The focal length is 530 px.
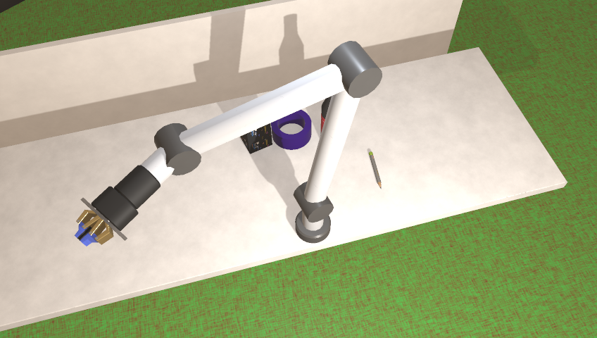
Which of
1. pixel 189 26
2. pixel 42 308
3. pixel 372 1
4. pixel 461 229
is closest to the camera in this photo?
pixel 42 308

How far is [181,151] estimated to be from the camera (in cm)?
96.3

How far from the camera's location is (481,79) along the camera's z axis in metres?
1.61

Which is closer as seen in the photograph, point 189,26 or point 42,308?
point 42,308

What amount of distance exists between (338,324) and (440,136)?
1.00 metres

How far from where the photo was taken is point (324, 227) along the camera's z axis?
1.30m

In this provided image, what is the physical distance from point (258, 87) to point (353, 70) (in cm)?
97.5

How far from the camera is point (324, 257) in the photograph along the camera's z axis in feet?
7.61

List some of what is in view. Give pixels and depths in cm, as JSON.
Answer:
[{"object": "pen", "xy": [374, 168], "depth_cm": 142.8}]

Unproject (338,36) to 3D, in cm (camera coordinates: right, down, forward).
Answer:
(12.9, -43.0, 173.3)

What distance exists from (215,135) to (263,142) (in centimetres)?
50.1

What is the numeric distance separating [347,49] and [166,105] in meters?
1.02

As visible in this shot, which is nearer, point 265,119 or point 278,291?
point 265,119

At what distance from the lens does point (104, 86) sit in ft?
5.39

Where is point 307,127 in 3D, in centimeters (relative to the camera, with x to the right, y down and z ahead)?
(2.4, -11.3, 146.1)

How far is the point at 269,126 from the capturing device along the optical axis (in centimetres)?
141.7

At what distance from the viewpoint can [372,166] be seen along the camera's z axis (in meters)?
1.44

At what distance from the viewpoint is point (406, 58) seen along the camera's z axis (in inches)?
75.16
